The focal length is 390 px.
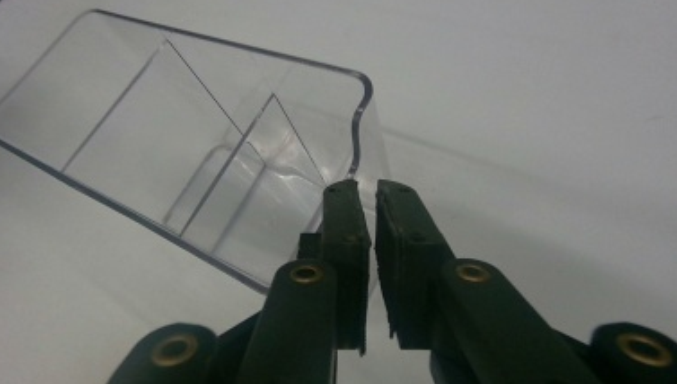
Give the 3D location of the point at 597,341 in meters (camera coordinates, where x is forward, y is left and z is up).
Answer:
(0.058, -0.038, -0.022)

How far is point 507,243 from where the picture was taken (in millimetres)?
172

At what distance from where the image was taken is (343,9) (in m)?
0.260

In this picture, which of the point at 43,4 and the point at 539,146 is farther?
the point at 43,4

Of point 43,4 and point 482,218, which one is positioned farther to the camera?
point 43,4

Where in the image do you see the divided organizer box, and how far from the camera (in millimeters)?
(175,137), 250 millimeters

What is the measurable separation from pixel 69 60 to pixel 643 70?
397mm

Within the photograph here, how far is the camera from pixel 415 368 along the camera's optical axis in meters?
0.160

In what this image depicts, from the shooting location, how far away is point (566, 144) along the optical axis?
184mm

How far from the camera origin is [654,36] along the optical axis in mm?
195

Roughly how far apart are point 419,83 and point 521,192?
82mm

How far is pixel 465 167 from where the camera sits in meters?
0.191

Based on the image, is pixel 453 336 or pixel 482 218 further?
pixel 482 218

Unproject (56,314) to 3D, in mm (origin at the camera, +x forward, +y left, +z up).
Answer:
(213, 157, -69)

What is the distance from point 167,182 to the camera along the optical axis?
9.23 inches

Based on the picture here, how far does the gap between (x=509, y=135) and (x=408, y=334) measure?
14.4 centimetres

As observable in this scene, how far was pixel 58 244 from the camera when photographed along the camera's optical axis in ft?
0.771

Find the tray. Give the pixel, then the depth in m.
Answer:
(144, 128), 0.260 m

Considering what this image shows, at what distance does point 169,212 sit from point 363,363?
0.138 meters
